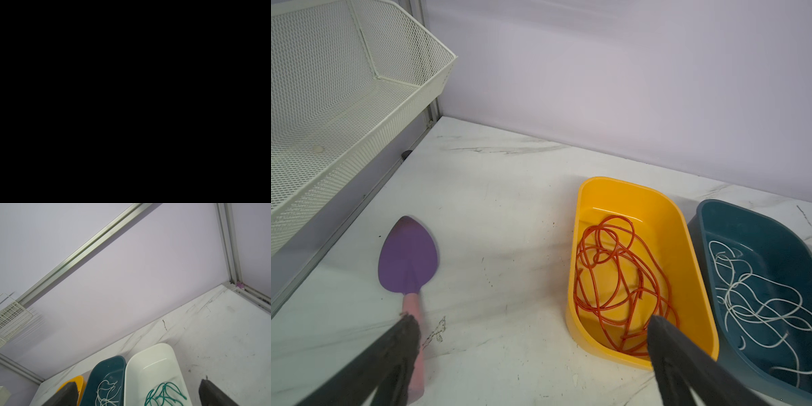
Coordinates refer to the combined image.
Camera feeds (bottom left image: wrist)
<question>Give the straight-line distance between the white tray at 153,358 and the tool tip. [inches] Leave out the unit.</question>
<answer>13.8</answer>
